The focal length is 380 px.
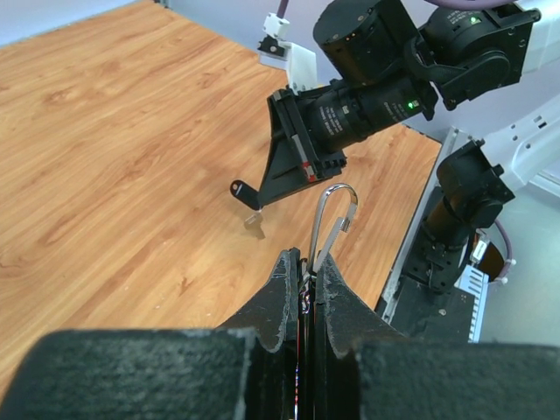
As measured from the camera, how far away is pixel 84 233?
0.45 meters

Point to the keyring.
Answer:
[333, 220]

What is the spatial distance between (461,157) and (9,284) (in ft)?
1.71

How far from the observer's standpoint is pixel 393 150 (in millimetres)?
667

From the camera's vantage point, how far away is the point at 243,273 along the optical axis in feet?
1.50

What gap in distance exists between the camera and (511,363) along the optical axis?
31 mm

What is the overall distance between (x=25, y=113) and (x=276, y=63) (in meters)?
0.39

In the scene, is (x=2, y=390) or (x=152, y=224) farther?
(x=152, y=224)

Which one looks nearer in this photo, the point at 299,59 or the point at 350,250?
the point at 299,59

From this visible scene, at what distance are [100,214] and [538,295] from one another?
0.60 meters

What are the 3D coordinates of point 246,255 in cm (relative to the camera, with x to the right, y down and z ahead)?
(-4.1, 5.6, 47.3)

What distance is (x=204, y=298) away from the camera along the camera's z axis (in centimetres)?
42.7

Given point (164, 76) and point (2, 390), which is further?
point (164, 76)

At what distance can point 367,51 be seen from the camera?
0.29 metres

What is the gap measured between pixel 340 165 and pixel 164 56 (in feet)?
1.57

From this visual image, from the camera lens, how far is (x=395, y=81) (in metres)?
0.32

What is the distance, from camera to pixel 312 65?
407mm

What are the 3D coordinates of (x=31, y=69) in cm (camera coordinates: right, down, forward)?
(-39.0, -22.2, 62.6)
